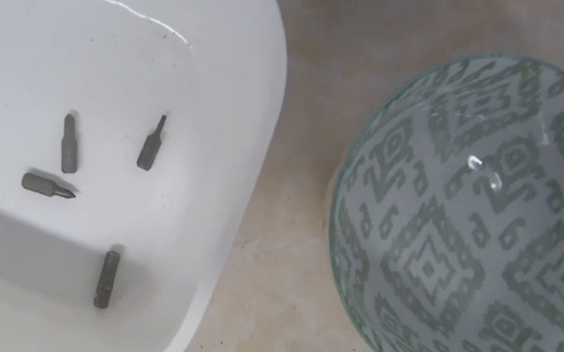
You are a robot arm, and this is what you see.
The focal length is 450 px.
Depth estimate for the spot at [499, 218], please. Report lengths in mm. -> It's 240 millimeters away.
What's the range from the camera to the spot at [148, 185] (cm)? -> 20.2 centimeters.
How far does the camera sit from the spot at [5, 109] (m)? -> That's 0.180 meters.
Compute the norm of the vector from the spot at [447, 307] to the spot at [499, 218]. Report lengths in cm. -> It's about 4.5 centimeters.
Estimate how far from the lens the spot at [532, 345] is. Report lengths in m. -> I'd say 0.210 meters.
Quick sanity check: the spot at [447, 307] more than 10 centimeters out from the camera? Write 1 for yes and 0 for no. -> 1
